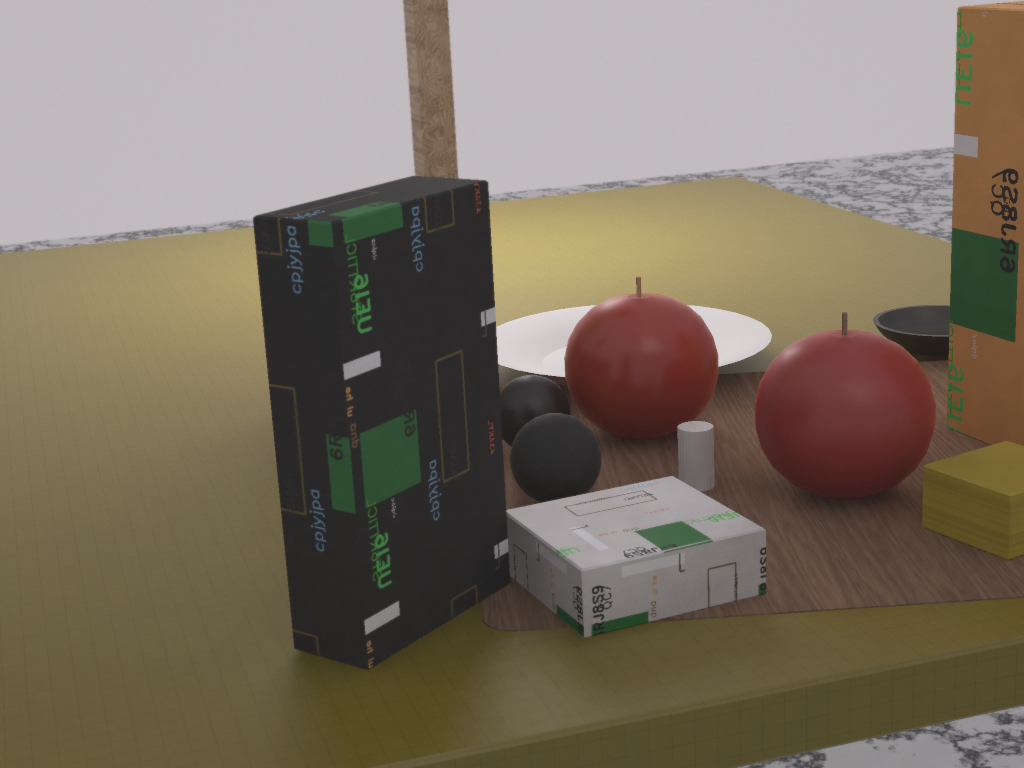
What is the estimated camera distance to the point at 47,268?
1.370 metres

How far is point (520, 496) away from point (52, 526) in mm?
222

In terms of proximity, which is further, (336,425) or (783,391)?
(783,391)

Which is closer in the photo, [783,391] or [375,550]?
[375,550]

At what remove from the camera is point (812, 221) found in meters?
1.397

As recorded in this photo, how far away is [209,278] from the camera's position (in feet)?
4.256

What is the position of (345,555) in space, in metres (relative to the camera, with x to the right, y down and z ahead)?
(-0.061, 0.063, 0.595)

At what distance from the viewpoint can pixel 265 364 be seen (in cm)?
103.5

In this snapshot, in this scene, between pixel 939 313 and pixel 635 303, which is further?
pixel 939 313

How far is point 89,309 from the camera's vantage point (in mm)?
1212

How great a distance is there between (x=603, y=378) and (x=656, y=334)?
3.4cm

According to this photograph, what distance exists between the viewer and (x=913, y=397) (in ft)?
2.359

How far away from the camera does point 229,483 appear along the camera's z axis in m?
0.818

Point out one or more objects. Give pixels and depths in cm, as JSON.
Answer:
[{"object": "box", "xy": [635, 554], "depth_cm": 62.5}, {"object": "cap", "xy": [696, 454], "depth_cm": 76.5}]

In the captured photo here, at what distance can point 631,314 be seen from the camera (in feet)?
2.694

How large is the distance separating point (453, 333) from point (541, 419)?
0.458 feet

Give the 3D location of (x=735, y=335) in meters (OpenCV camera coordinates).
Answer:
(0.136, -0.030, 0.994)

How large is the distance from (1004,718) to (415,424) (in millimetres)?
1426
